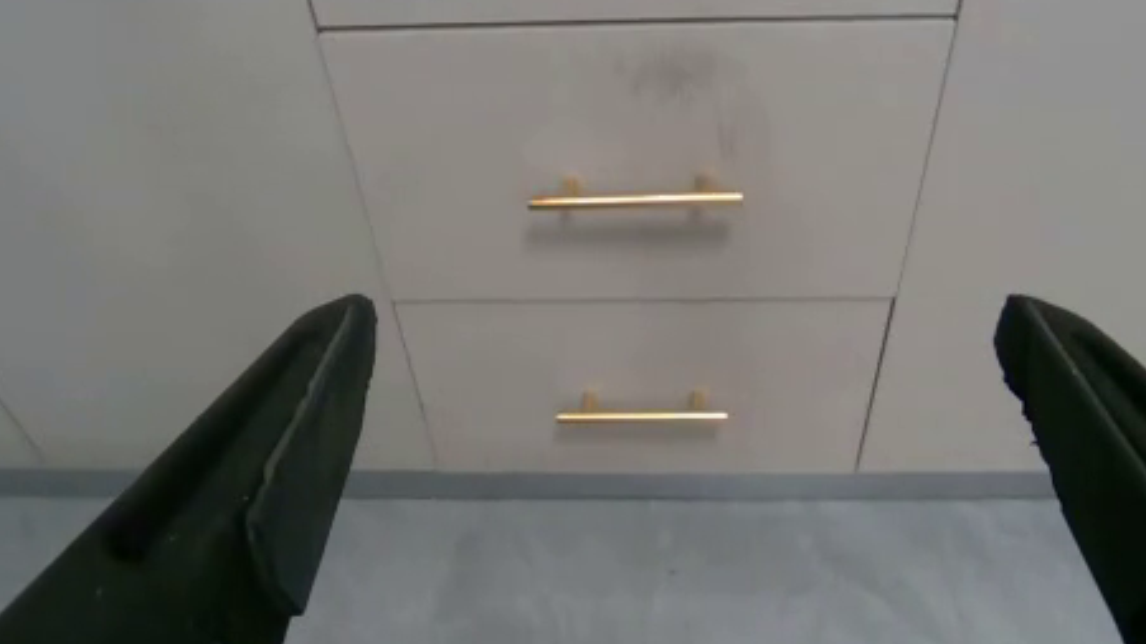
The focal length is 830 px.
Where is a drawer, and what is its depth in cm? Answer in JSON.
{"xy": [777, 358], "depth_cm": 74.7}
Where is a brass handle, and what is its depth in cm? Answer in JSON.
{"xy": [579, 417], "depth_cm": 78.6}
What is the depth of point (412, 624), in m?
0.768
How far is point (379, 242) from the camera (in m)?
0.657
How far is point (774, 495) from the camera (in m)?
0.881
